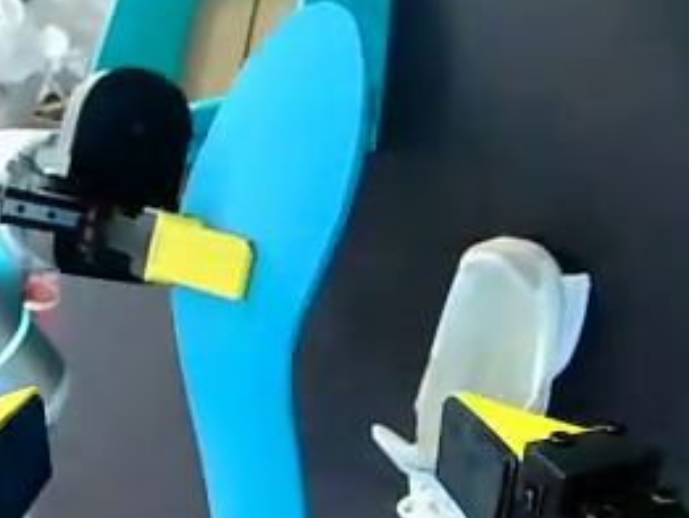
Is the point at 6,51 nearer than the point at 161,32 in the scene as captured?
No

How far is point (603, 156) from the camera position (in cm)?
41.7

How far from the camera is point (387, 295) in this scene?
20.13 inches

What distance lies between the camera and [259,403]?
0.196 meters

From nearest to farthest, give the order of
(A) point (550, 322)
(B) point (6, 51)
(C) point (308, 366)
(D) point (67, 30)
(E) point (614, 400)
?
(A) point (550, 322)
(E) point (614, 400)
(C) point (308, 366)
(B) point (6, 51)
(D) point (67, 30)

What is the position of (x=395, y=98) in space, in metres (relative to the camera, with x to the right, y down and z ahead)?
(0.055, -0.161, 0.545)

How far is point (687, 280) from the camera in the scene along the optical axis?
0.362 m

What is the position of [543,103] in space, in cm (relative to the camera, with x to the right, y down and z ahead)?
(17.9, -13.0, 45.5)

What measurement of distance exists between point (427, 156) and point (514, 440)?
0.443 meters

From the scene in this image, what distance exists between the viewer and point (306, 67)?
0.201 m

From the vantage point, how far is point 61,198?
0.228 metres

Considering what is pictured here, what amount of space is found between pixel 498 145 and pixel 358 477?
1.054ft

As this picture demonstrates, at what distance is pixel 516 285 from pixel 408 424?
19.1 cm

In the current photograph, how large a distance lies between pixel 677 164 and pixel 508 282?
188mm

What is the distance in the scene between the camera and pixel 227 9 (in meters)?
0.724

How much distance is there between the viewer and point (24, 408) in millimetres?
97

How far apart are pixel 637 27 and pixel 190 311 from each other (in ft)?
1.429

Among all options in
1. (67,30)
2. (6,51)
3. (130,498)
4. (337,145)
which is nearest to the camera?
(337,145)

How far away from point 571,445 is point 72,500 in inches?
33.78

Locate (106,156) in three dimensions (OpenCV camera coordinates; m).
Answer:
(-0.119, -0.051, 0.256)

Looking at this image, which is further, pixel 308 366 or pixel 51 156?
pixel 308 366

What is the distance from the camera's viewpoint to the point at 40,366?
0.382 meters

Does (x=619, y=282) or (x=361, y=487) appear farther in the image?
(x=361, y=487)
